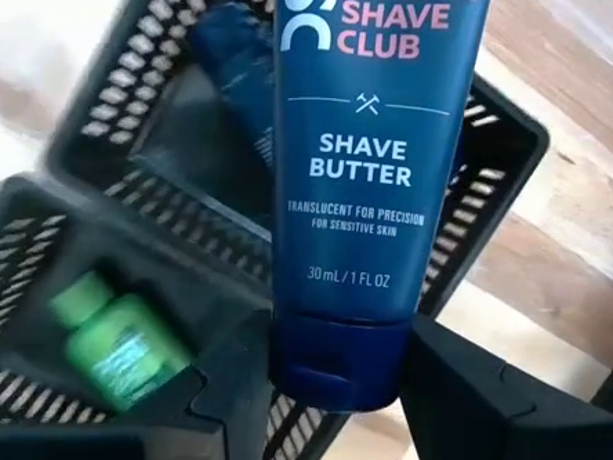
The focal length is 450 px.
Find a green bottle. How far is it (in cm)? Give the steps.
Position in the image: (122, 343)
Edge pixels: (79, 369), (149, 306)
Apparent size = √((149 − 79)² + (369 − 306)²) = 94 px
Actual size ≈ 4.0 cm
Depth = focal length × actual size ÷ apparent size = 450 × 4.0 ÷ 94 = 19.1 cm
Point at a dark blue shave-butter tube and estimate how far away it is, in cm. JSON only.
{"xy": [345, 149], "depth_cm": 7.3}
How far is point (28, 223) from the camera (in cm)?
16.8
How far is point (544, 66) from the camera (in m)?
0.222
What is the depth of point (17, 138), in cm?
19.6
